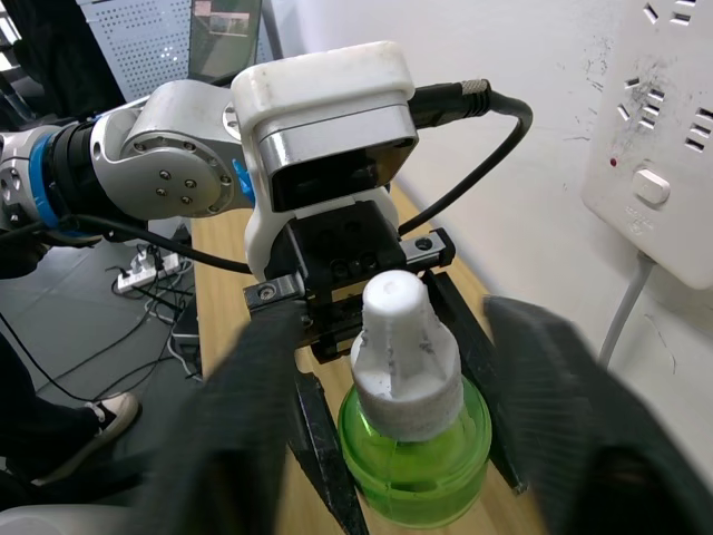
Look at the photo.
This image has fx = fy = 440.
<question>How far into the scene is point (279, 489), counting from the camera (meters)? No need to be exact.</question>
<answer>0.07 meters.</answer>
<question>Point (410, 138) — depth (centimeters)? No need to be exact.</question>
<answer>11 centimeters.</answer>
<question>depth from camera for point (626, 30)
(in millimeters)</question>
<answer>180 millimeters.</answer>
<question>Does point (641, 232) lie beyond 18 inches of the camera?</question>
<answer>No.</answer>
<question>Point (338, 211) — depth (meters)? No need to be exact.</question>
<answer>0.15 meters.</answer>
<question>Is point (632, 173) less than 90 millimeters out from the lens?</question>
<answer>No.</answer>
